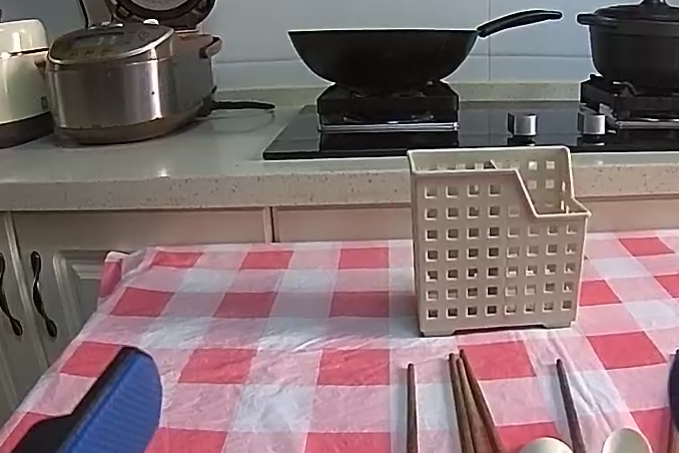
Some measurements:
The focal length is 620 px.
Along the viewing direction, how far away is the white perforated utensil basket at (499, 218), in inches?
20.0 in
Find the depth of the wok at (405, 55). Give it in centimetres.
91.4 cm
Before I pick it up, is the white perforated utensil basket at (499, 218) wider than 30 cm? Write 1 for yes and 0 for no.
0
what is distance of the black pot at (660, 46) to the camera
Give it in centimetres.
93.1 cm
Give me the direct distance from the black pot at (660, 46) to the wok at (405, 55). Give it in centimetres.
41.2 cm
